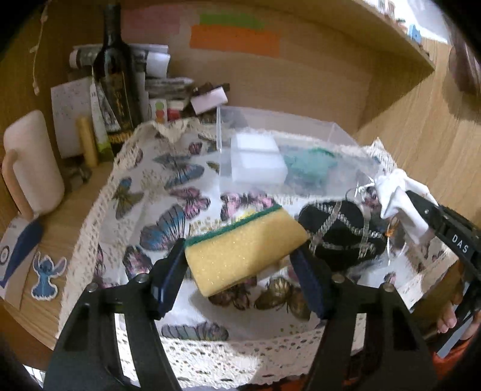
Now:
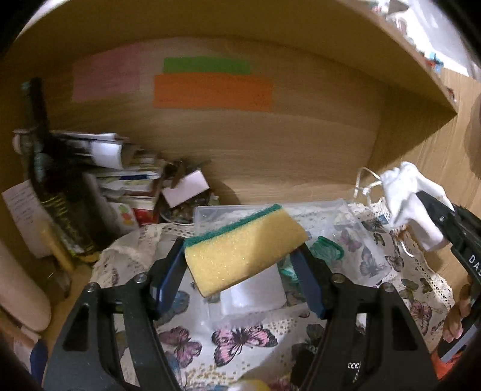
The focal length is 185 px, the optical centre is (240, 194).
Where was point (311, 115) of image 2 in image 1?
[310, 65]
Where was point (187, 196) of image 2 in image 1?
[210, 106]
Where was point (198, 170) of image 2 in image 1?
[221, 88]
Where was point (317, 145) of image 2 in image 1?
[315, 89]
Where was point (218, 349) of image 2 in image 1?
[225, 206]
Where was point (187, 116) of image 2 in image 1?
[214, 54]
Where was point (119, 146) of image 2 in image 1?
[168, 56]
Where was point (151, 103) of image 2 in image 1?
[188, 43]
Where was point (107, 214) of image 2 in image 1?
[145, 109]
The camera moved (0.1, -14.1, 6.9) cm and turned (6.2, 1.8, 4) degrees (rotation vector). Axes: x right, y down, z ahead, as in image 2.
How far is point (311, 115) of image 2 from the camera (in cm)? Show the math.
Match in image 1: (310, 65)
Lens distortion: too large to triangulate
Depth ≈ 33.0 cm
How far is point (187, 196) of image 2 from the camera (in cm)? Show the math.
Match in image 1: (210, 106)
Lens distortion: too large to triangulate
Depth ≈ 28.9 cm
